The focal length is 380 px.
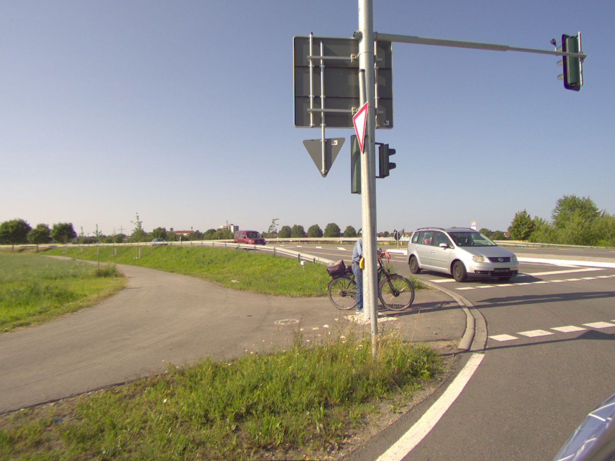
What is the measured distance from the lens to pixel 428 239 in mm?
13923

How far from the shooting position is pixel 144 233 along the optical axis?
5315 centimetres

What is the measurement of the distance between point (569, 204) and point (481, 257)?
75.2m

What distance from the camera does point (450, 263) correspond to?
12.2m

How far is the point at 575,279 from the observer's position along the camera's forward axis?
11.5 meters

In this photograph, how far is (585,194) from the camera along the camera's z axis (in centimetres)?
7266

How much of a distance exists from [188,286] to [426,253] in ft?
28.7

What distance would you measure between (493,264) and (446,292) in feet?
8.44

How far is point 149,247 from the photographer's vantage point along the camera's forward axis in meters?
55.8

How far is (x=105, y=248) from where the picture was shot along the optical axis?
245ft

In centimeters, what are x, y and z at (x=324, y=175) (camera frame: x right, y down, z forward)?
(32, -103, 737)

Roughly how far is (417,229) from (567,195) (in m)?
75.3

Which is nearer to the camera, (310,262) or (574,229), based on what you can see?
(310,262)

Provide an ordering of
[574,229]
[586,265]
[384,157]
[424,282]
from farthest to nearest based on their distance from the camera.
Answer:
[574,229] > [586,265] > [424,282] > [384,157]

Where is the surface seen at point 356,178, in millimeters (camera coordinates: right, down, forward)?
(947, -984, 7470)

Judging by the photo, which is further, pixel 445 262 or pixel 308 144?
pixel 445 262

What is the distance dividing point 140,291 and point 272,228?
51.7m

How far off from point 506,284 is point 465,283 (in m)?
1.05

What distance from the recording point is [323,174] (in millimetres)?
7444

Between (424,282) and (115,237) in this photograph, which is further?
(115,237)

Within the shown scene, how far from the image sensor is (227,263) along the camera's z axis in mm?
27611

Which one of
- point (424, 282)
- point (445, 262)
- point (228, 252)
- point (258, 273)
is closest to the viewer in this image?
point (424, 282)

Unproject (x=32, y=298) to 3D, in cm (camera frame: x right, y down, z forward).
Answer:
(-741, 177, 1006)
